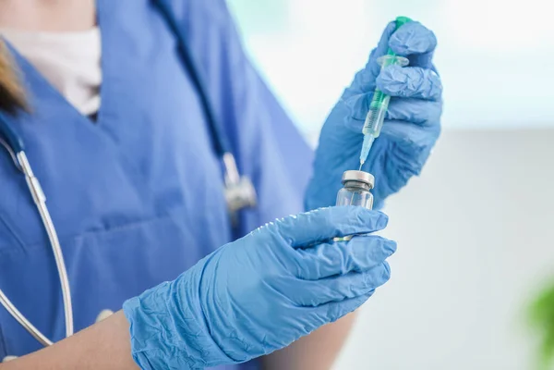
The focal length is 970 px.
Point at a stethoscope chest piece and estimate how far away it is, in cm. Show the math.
Pixel: (237, 189)
Opposite edges: (229, 153), (235, 225)
Apparent span = √((235 - 229)² + (225 - 153)²) = 72 px
Physical span ≈ 5.8 cm
Distance from the camera = focal length × physical span / apparent span = 970 × 5.8 / 72 = 78.1 cm
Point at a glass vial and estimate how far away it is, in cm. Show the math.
Pixel: (355, 192)
Opposite edges: (341, 240), (362, 171)
Apparent span = √((362 - 341)² + (240 - 171)²) = 72 px
Physical span ≈ 4.4 cm
Distance from the camera = focal length × physical span / apparent span = 970 × 4.4 / 72 = 59.3 cm
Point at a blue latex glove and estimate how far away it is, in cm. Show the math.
Pixel: (398, 122)
Opposite edges: (328, 205), (431, 31)
Apparent span = √((431 - 328)² + (205 - 31)²) = 202 px
Physical span ≈ 14.1 cm
Distance from the camera = focal length × physical span / apparent span = 970 × 14.1 / 202 = 67.7 cm
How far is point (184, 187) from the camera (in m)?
0.746
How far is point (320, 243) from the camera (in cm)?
57.4
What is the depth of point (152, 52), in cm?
77.7
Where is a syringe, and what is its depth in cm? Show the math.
Pixel: (379, 100)
Opposite edges: (360, 168), (404, 17)
Apparent span = √((404 - 360)² + (168 - 17)²) = 157 px
Physical span ≈ 10.5 cm
Distance from the camera = focal length × physical span / apparent span = 970 × 10.5 / 157 = 64.9 cm
